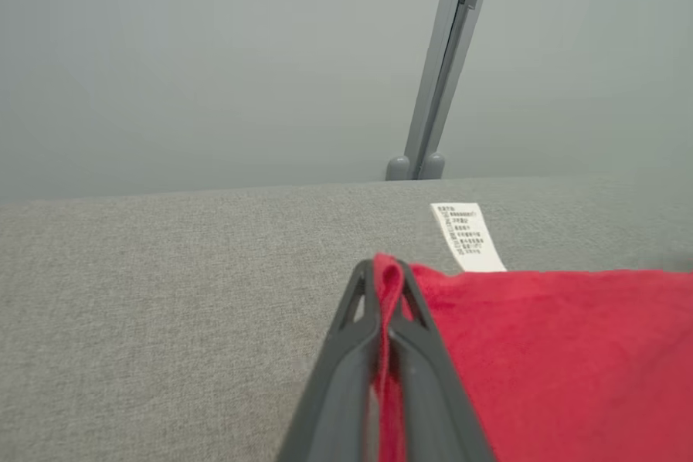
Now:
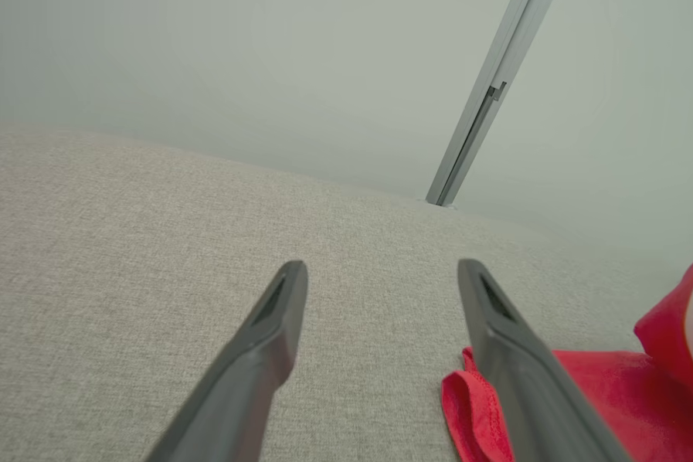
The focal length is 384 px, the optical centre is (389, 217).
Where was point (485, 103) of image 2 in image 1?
[458, 13]
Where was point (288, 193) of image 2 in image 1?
[219, 244]
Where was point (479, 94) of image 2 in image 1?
[449, 4]
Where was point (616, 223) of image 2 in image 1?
[622, 129]
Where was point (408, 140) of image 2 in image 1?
[370, 84]
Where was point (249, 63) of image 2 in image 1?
[124, 26]
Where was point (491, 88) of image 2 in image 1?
out of view
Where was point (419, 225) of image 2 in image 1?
[426, 240]
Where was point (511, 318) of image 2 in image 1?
on the gripper
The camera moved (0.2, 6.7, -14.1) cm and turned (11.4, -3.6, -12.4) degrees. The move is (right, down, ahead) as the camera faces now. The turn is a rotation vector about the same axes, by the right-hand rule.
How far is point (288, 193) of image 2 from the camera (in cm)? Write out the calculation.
Match in image 1: (219, 244)
Lens distortion: small
Without the rotation = (219, 244) rotated by (-11.4, 3.6, 12.4) degrees = (233, 285)
Shift in y = 285 - 193 = 92 px
Pixels from centre = 285 - 217 = 68 px
Depth = (focal length * move down - pixels from centre * move ahead) / shift = (384 * 6.7 - 68 * (-14.1)) / 92 = (2572.8 - (-958.8)) / 92 = 3531.6 / 92 = 38.4 cm
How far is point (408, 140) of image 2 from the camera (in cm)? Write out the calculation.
Match in image 1: (370, 84)
Lens distortion: small
Without the rotation = (370, 84) rotated by (-11.4, 3.6, 12.4) degrees = (414, 166)
Shift in y = 166 - 140 = 26 px
Pixels from centre = 166 - 217 = -51 px
Depth = (focal length * move down - pixels from centre * move ahead) / shift = (384 * 6.7 - (-51) * (-14.1)) / 26 = (2572.8 - 719.1) / 26 = 1853.7 / 26 = 71.3 cm
